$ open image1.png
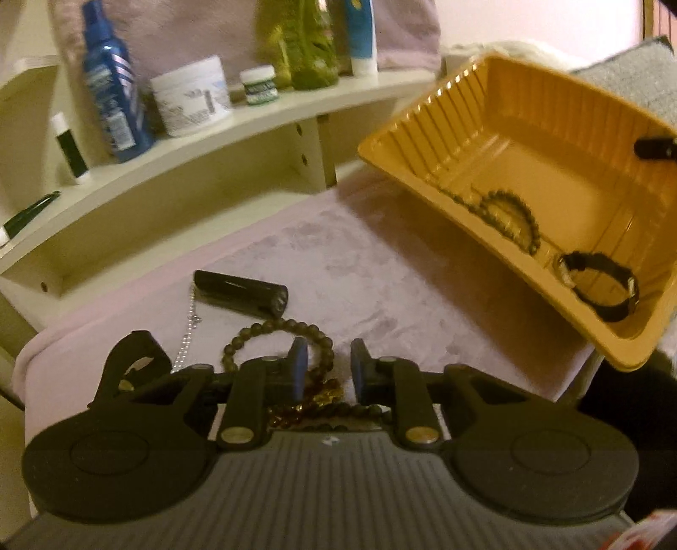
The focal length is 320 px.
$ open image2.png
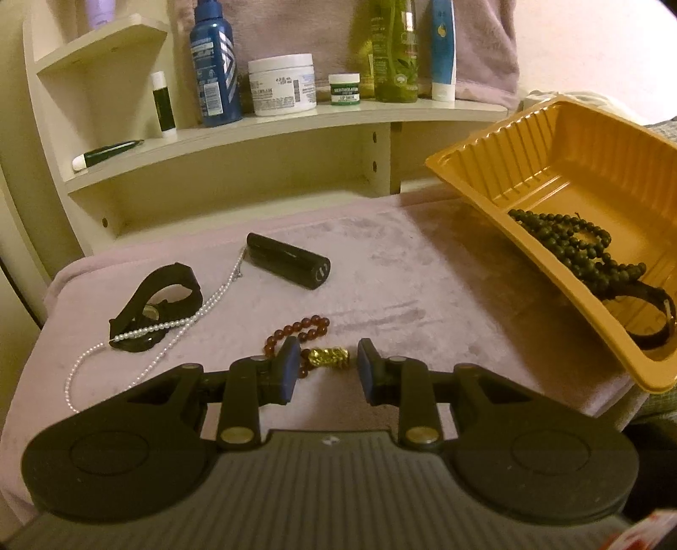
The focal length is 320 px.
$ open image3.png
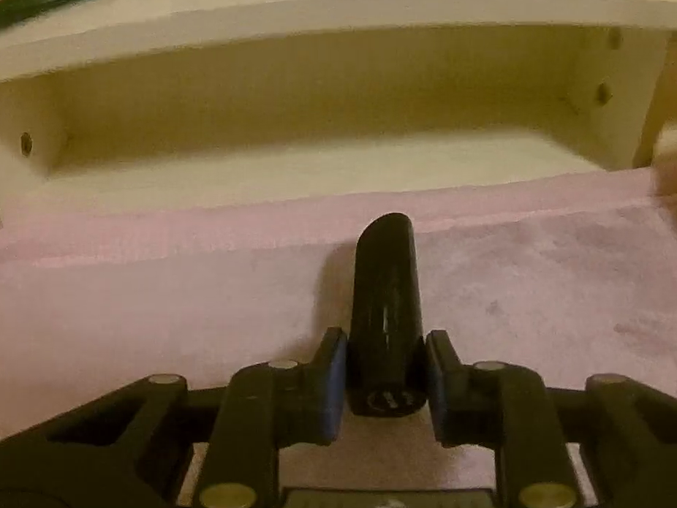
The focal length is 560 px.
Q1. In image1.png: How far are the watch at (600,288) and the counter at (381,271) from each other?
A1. I'd say 0.166 metres.

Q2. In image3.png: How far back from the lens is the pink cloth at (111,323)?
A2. Approximately 0.182 metres.

